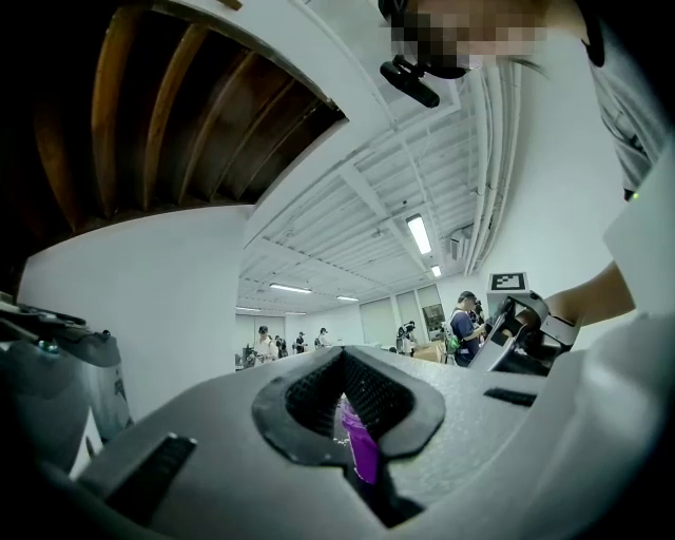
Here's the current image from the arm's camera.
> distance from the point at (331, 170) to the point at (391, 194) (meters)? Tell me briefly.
It's about 0.95 meters.
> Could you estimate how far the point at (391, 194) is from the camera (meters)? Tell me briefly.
It's about 1.82 meters away.
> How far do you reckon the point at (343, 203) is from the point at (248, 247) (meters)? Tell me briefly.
1.46 meters or so.
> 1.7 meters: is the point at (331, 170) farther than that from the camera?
no
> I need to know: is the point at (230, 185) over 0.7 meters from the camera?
yes
